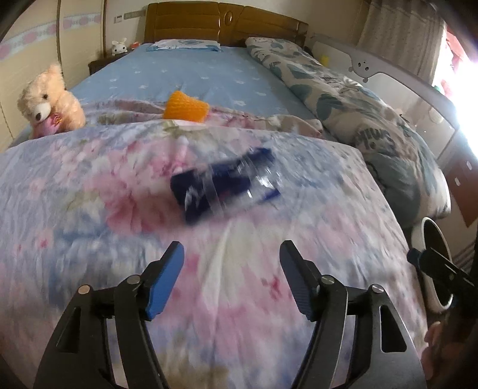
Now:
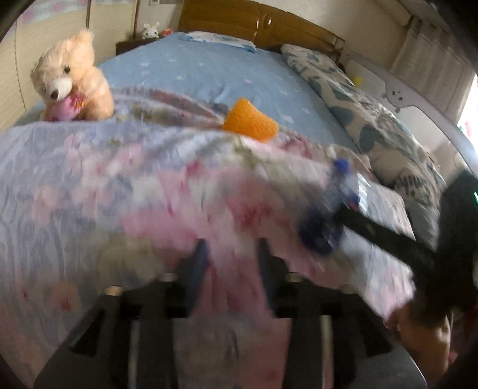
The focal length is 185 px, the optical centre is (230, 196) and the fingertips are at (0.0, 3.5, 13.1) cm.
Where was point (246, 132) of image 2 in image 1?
[181, 116]
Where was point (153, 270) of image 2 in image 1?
[97, 208]
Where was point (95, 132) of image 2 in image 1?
[70, 137]
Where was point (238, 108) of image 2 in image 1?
[172, 99]
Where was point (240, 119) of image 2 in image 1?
[174, 107]
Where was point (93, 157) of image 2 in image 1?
[68, 153]
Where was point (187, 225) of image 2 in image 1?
[121, 179]
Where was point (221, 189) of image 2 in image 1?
[149, 154]
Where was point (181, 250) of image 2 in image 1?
[115, 194]
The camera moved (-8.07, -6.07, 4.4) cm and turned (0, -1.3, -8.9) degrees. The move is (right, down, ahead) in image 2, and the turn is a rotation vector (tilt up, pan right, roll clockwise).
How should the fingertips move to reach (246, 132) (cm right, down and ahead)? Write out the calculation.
Match in image 1: (181, 116)
Lens distortion: too large to triangulate
Depth ≈ 25.1 cm
Right of the camera ≈ 2.3 cm
Down from the camera ≈ -9.1 cm
From the fingertips = (right, down, depth) − fingertips = (2.3, -9.1, 25.1) − (0.0, 3.5, 13.1) = (2.3, -12.6, 12.0) cm
Between the fingers? no
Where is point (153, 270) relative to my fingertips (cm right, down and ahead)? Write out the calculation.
Match in image 1: (97, 208)
Lens distortion: too large to triangulate
Depth ≈ 11.5 cm
Right of the camera ≈ -5.4 cm
Down from the camera ≈ 5.2 cm
From the fingertips = (right, down, depth) − fingertips = (-5.4, 5.2, 11.5) − (0.0, 3.5, 13.1) = (-5.4, 1.7, -1.6) cm
Between the fingers? no
